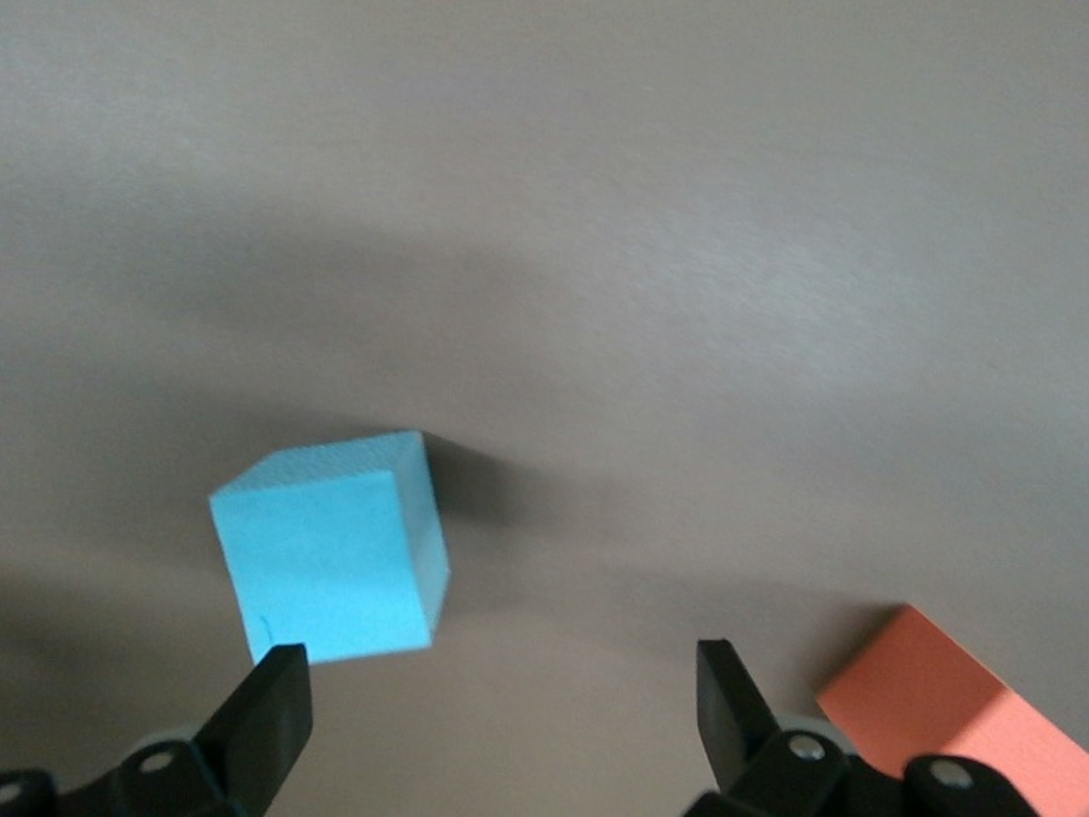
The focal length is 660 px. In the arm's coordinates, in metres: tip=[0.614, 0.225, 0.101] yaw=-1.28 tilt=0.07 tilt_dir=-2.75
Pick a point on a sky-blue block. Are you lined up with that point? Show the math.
Sky-blue block: pixel (330, 531)
Where the gripper would land: (517, 511)
Offset right in the picture ≈ -0.055 m
Offset up in the picture ≈ 0.016 m, after correcting for the viewing angle (in raw pixels, the point is below the landing spot)
Picture right, in the arm's axes = (cos(yaw), sin(yaw)) = (cos(-1.28), sin(-1.28)) = (0.287, -0.958)
Picture up, in the arm's axes = (-sin(yaw), cos(yaw)) = (0.958, 0.287)
Move = offset right × picture right + offset up × picture up = -0.055 × (0.287, -0.958) + 0.016 × (0.958, 0.287) = (0.000, 0.057) m
Goal = tip + move = (0.614, 0.225) + (0.000, 0.057) = (0.614, 0.282) m
Length of the move = √(0.000² + 0.057²) = 0.057 m
Lined up (within 0.02 m)? 0.057 ≥ 0.02, so no
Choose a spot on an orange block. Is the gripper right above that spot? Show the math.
Orange block: pixel (912, 697)
Where the gripper would land: (517, 511)
Offset right in the picture ≈ 0.149 m
Offset up in the picture ≈ -0.067 m
Picture right, in the arm's axes = (cos(yaw), sin(yaw)) = (cos(-1.28), sin(-1.28)) = (0.287, -0.958)
Picture up, in the arm's axes = (-sin(yaw), cos(yaw)) = (0.958, 0.287)
Move = offset right × picture right + offset up × picture up = 0.149 × (0.287, -0.958) + (-0.067) × (0.958, 0.287) = (-0.021, -0.162) m
Goal = tip + move = (0.614, 0.225) + (-0.021, -0.162) = (0.593, 0.063) m
Length of the move = √((-0.021)² + (-0.162)²) = 0.163 m
Lined up (within 0.02 m)? 0.163 ≥ 0.02, so no
